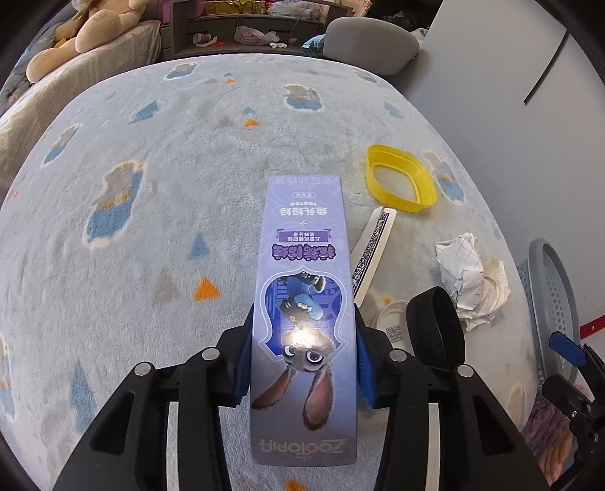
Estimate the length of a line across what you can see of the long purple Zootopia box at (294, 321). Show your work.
True span ≈ 4.2 cm
Edge pixels: (253, 321), (354, 321)
Span in the image = 354 - 253 = 101 px
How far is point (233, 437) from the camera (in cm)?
9.3
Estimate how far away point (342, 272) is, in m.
0.10
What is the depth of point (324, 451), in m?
0.07
